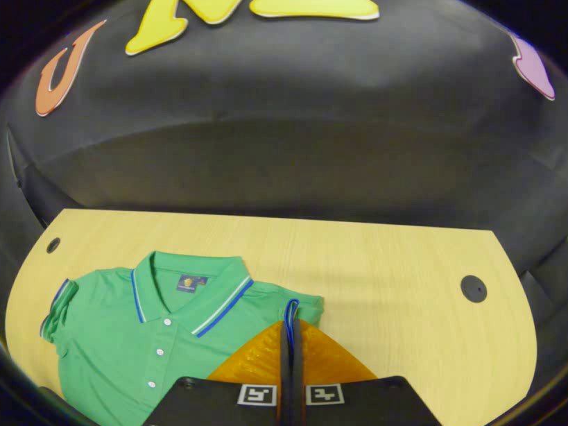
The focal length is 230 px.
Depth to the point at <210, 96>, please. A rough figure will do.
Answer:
245 millimetres
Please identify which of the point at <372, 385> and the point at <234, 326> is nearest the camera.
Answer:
the point at <372, 385>
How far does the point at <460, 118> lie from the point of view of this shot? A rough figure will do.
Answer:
206 millimetres
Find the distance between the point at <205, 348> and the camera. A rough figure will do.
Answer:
187 millimetres
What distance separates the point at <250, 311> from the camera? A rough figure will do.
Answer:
223 millimetres
